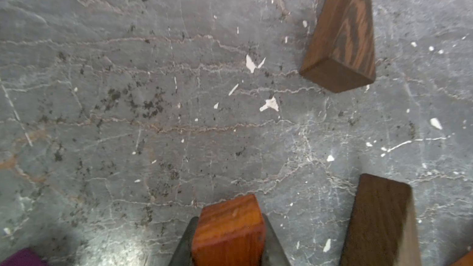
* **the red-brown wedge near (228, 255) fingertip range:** 0.03 metres
